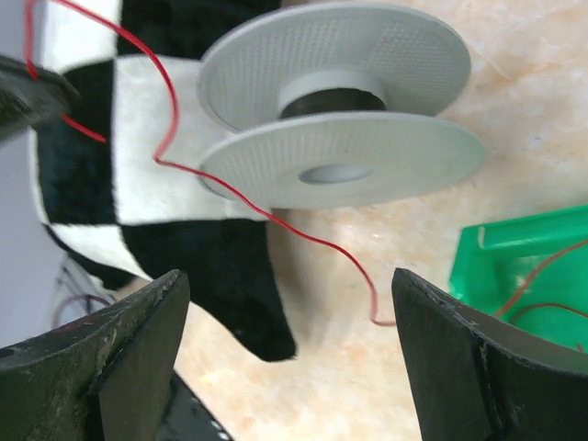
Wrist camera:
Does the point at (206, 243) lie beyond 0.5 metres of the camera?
No
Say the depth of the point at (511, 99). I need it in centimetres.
31.7 centimetres
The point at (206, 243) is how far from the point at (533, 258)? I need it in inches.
10.4 inches
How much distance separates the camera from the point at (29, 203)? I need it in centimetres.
68.9 centimetres
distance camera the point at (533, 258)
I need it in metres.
0.290 metres
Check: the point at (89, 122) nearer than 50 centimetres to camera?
Yes
